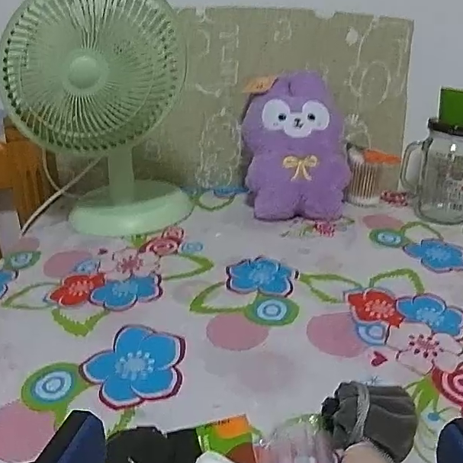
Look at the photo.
To approach the green desk fan from the side away from the purple plush toy, do I come in from the left or right, in the camera view?
=> left
Seen by the camera, which item is not farther left, the green lid or the pink packet @ x=300, y=458?
=> the green lid
Sweeping your gaze from the left side of the picture, which of the green desk fan or the pink packet @ x=300, y=458 would you notice later?
=> the pink packet
To slide the green lid away from the purple plush toy, which way should I push it, right or left, from the camera's view?
=> right
If both were identical tools, which would look smaller to this wrist camera, the green lid or the pink packet @ x=300, y=458?
=> the green lid
